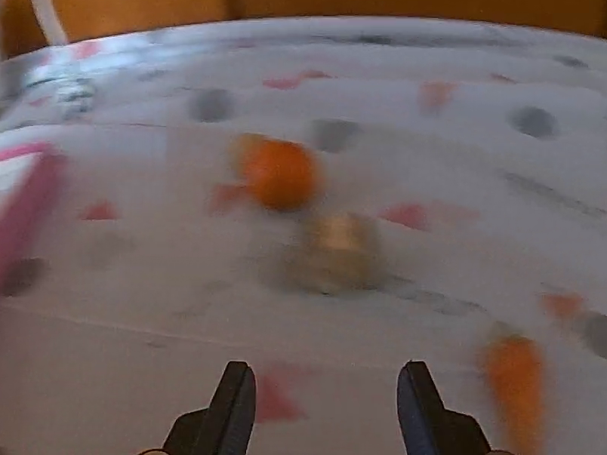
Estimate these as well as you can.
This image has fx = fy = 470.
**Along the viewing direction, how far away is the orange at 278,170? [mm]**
235 mm

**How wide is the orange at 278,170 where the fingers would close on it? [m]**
0.041 m

